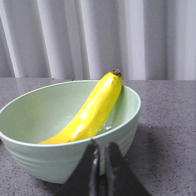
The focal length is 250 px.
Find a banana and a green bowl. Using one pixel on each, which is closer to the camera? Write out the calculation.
Banana: at (90, 111), depth ≈ 37.5 cm
Green bowl: at (36, 151), depth ≈ 26.1 cm
Comparison: 26.1 < 37.5
Closer to the camera: green bowl
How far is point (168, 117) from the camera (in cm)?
48.0
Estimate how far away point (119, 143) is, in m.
0.287
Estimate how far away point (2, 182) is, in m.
0.354
